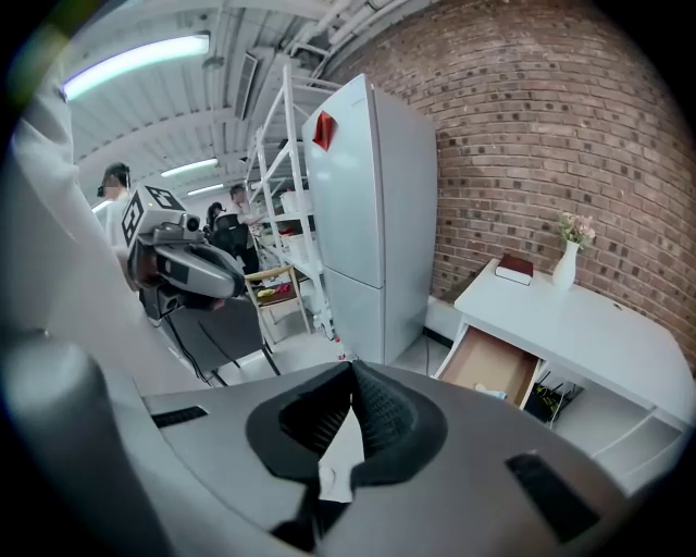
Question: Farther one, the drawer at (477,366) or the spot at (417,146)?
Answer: Checking the drawer at (477,366) against the spot at (417,146), the farther from the camera turns out to be the spot at (417,146).

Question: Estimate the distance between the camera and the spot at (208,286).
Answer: The image puts the spot at (208,286) at a depth of 141 mm.

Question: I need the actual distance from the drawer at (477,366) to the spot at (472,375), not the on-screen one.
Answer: In the real scene, the drawer at (477,366) and the spot at (472,375) are separated by 46 mm, point to point.

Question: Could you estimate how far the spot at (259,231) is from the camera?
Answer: The depth of the spot at (259,231) is 2951 mm.

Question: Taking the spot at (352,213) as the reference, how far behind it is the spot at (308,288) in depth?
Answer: The difference in camera distance, the spot at (308,288) minus the spot at (352,213), is 1145 mm.

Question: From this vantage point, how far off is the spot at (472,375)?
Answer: The spot at (472,375) appears at a camera distance of 499 mm.

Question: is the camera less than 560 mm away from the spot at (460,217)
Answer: Nope

